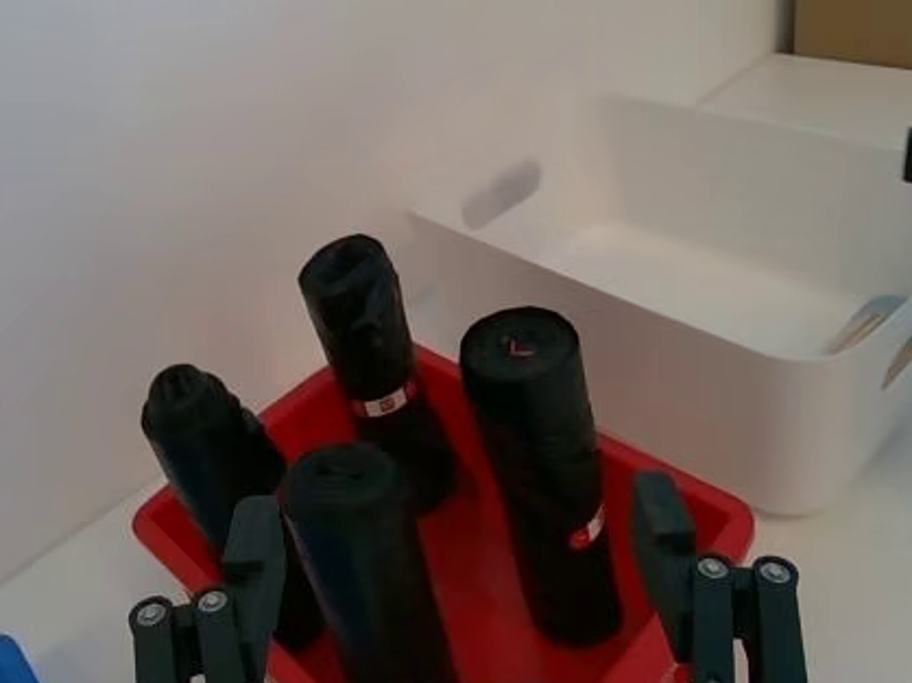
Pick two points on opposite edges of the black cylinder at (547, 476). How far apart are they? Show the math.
Actual size ≈ 4.0 cm
Edges: (500, 485), (598, 467)
Size in the image = √((598 - 500)² + (485 - 467)²) = 100 px
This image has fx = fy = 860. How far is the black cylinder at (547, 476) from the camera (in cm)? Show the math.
Depth = focal length × actual size / size in the image = 860 × 4.0 / 100 = 34.4 cm
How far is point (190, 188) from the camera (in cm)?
51.1
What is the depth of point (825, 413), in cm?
37.7
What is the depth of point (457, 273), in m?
0.533
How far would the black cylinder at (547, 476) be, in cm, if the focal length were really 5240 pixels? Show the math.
Depth = focal length × actual size / size in the image = 5240 × 4.0 / 100 = 209.6 cm
